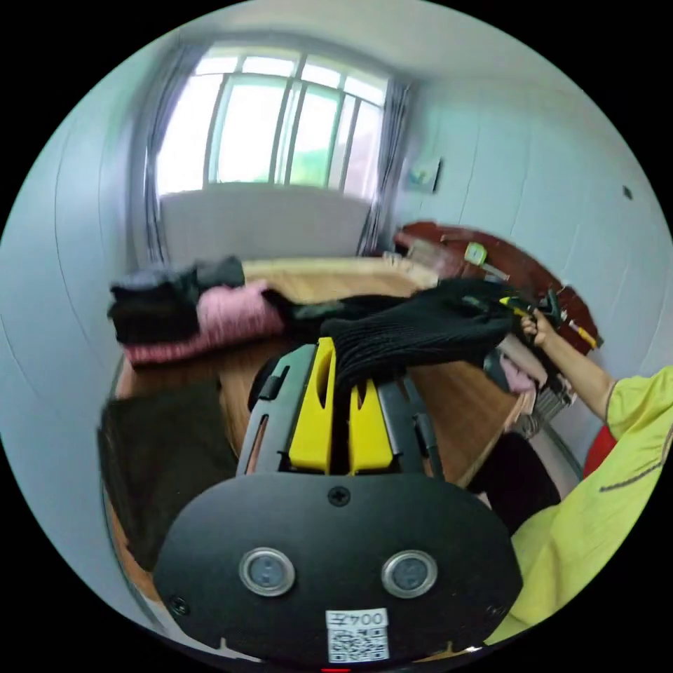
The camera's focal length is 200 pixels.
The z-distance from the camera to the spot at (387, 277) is 161.6 cm.
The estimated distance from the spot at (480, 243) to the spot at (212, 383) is 228.1 cm.
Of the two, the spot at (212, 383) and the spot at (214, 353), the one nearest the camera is the spot at (212, 383).
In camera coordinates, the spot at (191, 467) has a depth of 24.2 cm.
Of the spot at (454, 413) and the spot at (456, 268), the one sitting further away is the spot at (456, 268).
